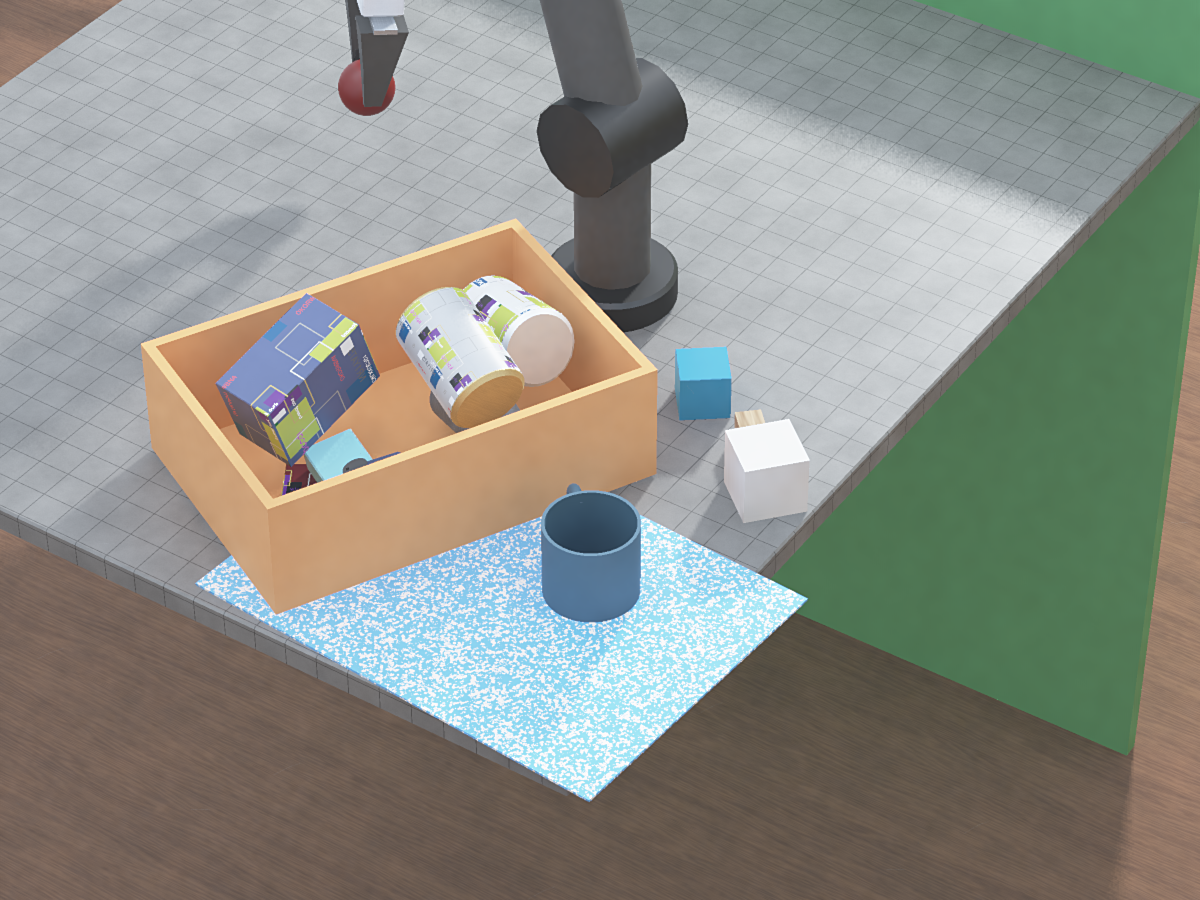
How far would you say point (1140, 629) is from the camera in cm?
417.9

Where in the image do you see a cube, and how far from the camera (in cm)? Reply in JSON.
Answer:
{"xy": [766, 471], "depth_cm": 316.6}

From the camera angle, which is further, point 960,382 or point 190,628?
point 190,628

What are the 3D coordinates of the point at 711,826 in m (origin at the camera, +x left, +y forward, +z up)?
(-0.131, 4.218, -0.441)

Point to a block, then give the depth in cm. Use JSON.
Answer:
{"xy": [703, 383], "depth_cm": 328.2}

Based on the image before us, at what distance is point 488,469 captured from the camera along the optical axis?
3.133 metres

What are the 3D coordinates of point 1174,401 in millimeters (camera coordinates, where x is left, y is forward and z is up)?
(-633, 3965, 53)

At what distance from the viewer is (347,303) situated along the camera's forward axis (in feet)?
10.772

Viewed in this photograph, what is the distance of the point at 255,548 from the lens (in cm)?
309.2

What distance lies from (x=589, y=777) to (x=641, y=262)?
0.634 m

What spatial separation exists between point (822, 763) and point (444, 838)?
1.522ft

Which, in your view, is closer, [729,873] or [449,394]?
[449,394]

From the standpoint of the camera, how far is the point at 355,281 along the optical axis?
3.273 meters

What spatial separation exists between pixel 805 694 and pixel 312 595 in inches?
54.45

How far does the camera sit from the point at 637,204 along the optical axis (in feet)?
10.997

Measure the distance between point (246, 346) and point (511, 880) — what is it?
109.8 centimetres

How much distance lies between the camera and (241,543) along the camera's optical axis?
3.124m

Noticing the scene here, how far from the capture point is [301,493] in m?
3.041

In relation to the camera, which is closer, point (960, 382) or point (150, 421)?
point (150, 421)
